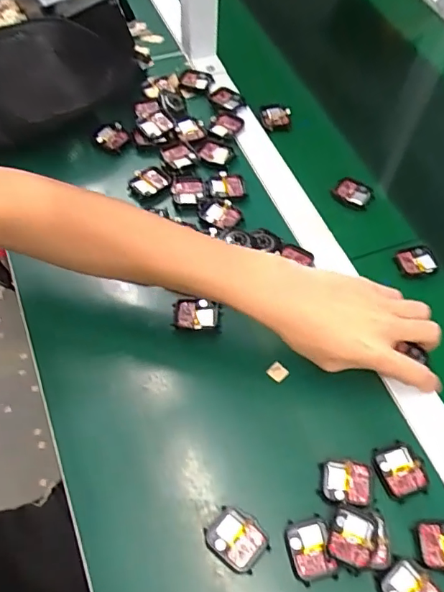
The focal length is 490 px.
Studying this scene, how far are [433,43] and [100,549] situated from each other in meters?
0.926

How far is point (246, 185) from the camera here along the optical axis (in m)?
0.595

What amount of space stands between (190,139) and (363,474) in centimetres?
44.8

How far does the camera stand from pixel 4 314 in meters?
1.328

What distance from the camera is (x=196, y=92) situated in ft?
2.298

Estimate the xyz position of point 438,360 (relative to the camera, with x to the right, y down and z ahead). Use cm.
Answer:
(24.5, 7.3, 54.6)

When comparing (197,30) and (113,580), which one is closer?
(113,580)

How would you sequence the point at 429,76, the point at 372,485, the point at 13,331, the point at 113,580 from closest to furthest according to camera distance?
the point at 113,580, the point at 372,485, the point at 429,76, the point at 13,331

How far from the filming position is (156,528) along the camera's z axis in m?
0.377

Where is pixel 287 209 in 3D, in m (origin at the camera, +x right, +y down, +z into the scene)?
(0.085, -0.110, 0.653)

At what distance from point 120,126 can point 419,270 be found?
1.317ft

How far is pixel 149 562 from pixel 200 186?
0.402 metres

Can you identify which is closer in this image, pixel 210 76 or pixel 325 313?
pixel 325 313

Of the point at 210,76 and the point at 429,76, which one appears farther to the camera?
the point at 429,76

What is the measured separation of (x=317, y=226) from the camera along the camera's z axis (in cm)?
64.2

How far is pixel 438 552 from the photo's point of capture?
36.4 cm

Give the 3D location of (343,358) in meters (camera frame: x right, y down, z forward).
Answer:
(0.102, 0.053, 0.410)

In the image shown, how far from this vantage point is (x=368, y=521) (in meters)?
0.372

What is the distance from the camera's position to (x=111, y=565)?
360 mm

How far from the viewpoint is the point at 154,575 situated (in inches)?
14.08

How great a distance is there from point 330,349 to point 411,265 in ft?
0.638

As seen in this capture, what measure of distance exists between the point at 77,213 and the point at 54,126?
242mm

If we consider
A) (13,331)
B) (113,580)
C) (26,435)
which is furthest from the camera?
(13,331)
